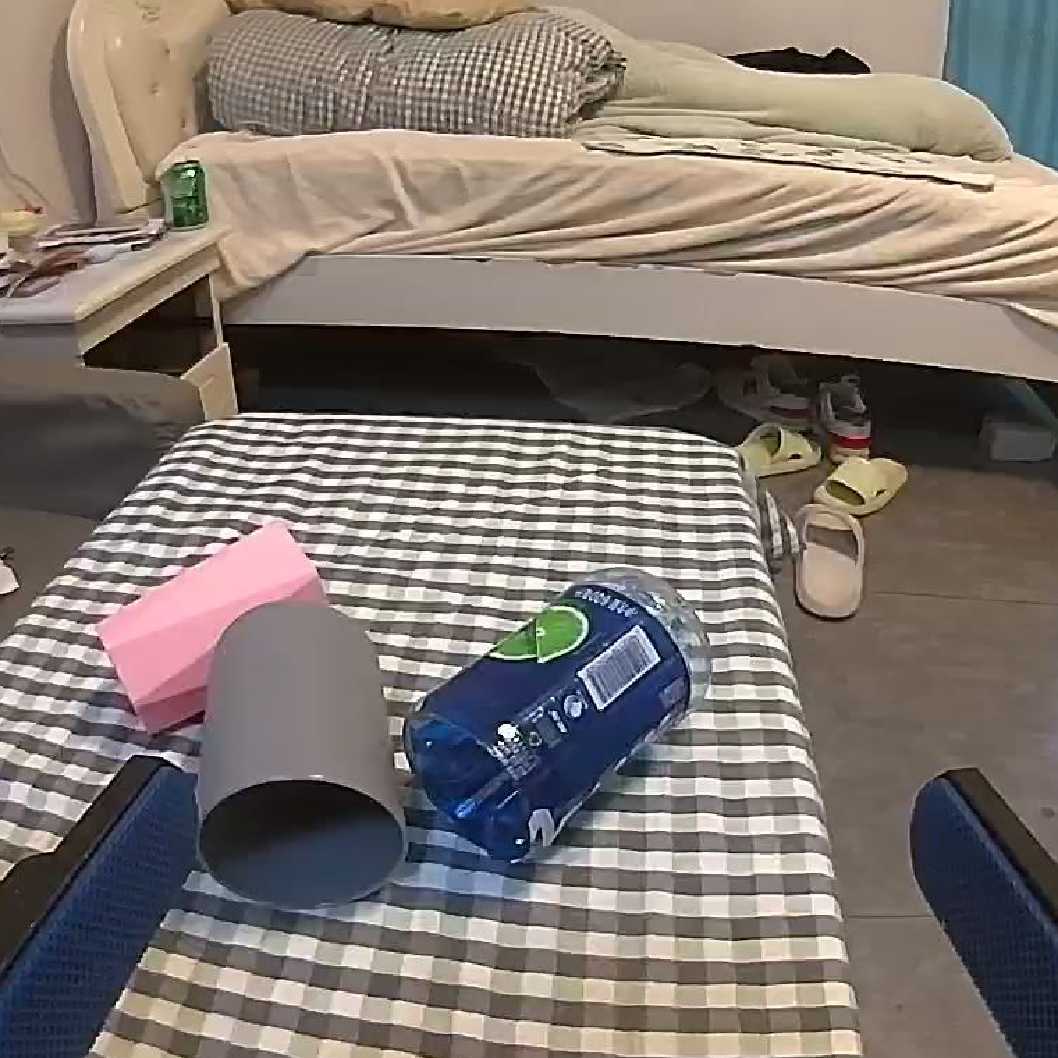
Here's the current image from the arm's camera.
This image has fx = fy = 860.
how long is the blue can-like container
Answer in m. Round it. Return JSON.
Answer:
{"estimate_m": 0.12}
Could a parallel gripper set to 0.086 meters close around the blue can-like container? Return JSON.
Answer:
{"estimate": true}
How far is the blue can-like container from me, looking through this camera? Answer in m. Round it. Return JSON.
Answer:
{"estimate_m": 0.27}
